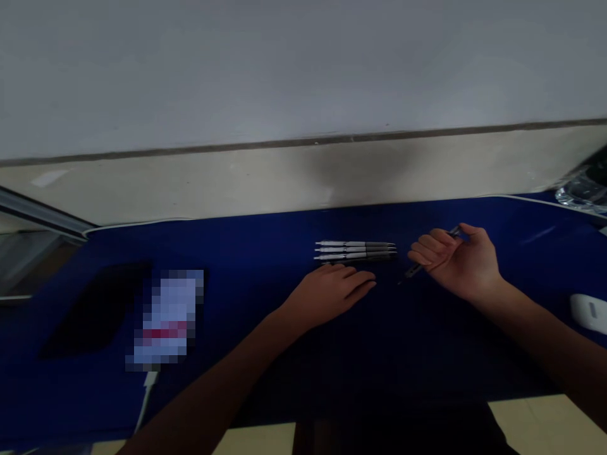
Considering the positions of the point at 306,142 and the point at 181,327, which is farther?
the point at 181,327

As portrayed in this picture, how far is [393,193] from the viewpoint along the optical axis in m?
0.388

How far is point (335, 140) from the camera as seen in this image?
0.975ft

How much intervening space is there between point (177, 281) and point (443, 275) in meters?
0.437

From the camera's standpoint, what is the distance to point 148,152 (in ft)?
1.180

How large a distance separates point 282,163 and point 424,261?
326 mm

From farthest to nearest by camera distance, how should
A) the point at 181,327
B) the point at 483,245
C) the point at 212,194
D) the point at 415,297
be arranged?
the point at 212,194
the point at 181,327
the point at 415,297
the point at 483,245

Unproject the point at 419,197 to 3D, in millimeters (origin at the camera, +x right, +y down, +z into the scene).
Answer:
(250, -87, 384)

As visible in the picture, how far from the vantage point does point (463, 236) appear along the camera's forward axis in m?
0.234

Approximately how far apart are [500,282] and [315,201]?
0.352 m

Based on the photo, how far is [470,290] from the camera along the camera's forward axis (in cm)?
19.6

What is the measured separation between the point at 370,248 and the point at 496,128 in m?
0.321

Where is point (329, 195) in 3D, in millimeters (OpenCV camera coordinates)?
(56, -88, 413)

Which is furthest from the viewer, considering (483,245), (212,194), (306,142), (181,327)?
(212,194)

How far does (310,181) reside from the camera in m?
0.399

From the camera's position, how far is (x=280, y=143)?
12.41 inches

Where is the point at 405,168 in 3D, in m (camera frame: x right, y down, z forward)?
(0.195, -0.150, 0.345)

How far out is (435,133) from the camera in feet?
0.872

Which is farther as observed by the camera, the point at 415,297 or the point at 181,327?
the point at 181,327

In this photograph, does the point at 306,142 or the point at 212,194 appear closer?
the point at 306,142

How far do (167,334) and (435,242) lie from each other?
1.384 ft

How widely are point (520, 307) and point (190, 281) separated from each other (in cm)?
48.4

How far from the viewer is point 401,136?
277 mm
